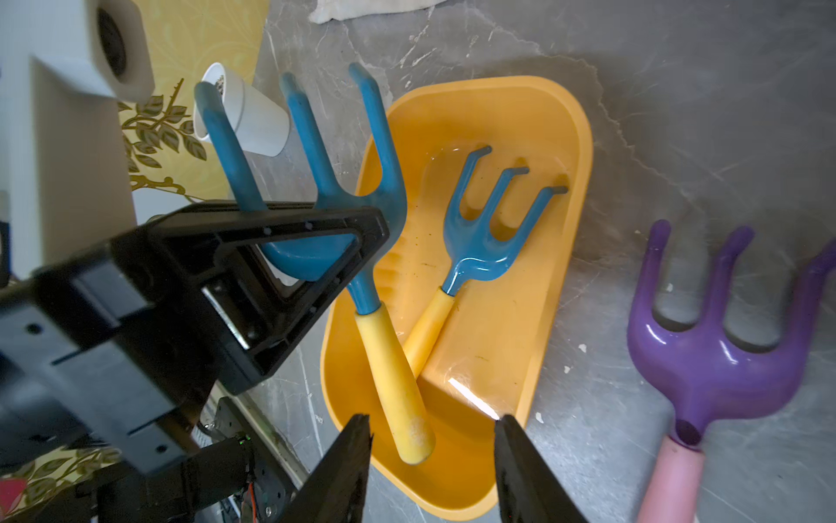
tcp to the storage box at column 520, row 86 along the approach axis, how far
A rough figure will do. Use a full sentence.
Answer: Along where the gripper points, the separation between its tips and the storage box at column 520, row 86 is 13cm.
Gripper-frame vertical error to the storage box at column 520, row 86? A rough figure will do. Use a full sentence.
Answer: To bring the jaws onto the storage box at column 520, row 86 vertically in the wrist view, the gripper should travel 10cm up.
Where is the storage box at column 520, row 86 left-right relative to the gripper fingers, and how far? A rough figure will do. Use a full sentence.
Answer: The left/right displacement of the storage box at column 520, row 86 relative to the tool tip is 5cm right.
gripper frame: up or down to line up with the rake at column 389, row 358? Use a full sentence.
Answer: For pointing at the rake at column 389, row 358, the required vertical shift in the gripper's own frame is down.
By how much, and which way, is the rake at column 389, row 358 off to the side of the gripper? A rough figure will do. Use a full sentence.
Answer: Compared with the fingertips, the rake at column 389, row 358 sits off to the side by 2cm left.
